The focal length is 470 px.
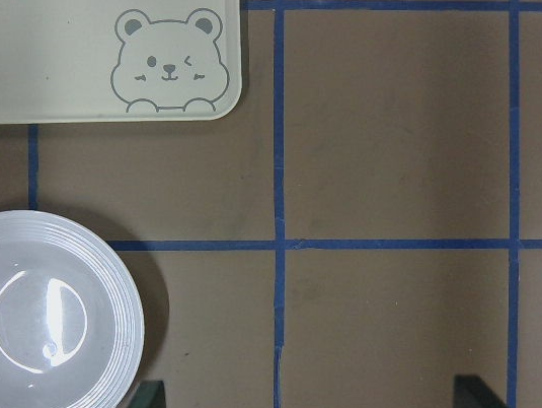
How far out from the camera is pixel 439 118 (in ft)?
1.578

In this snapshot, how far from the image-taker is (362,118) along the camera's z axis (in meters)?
0.480

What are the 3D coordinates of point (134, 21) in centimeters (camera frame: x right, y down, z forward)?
(-13.6, -18.1, 47.4)

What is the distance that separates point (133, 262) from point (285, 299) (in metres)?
0.158

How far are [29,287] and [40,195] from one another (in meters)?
0.092

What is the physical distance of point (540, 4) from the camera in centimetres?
48.3

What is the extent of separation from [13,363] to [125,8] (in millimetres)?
370

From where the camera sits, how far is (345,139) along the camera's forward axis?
47.9 centimetres

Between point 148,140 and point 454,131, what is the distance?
0.309 meters

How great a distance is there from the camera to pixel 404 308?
478 millimetres

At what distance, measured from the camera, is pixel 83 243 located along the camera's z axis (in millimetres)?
442

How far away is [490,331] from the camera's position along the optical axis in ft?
1.572

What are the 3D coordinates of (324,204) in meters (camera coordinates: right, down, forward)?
(0.054, 0.001, 0.478)

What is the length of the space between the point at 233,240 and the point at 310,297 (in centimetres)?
9.8

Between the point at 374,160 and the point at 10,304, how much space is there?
0.392m

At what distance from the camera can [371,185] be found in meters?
0.479

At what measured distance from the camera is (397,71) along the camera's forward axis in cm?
48.1

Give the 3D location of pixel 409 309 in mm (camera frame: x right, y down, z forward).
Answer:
(142, 107, 478)
